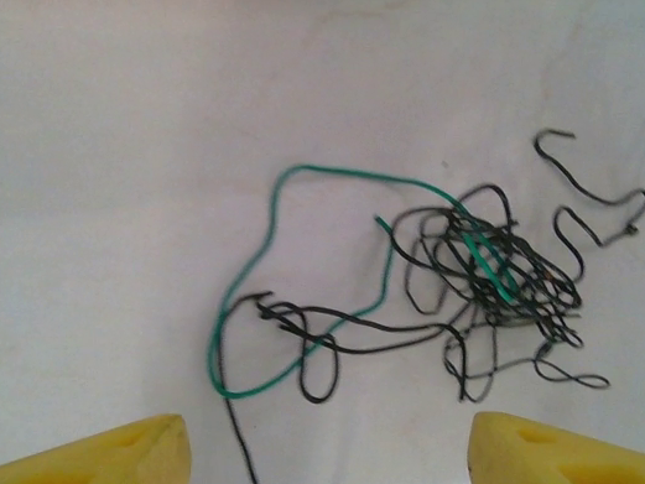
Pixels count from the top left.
Q1. What distance separates the counter at 73,146 from the camera in m? Answer in JSON.
A1. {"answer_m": 0.246}

Q2. Need depth of the point at 73,167 from the camera. [m] Answer in JSON.
A2. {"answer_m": 0.244}

Q3. I need to know: is the point at 308,328 over 0.4 m from the camera? Answer in JSON.
A3. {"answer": false}

Q4. Check: the point at 261,130 nearer than 0.17 m to camera? Answer in JSON.
A4. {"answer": false}

Q5. For this image, determine the depth of the point at 3,337. [m] Answer in JSON.
A5. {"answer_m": 0.223}

Q6. Tell me the distance from the camera to the point at 575,388. [m] Answer in JSON.
A6. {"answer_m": 0.294}

Q7. The point at 454,105 or the point at 123,305: which one is farther away from the camera? Answer in JSON.
A7. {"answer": "point at 454,105"}

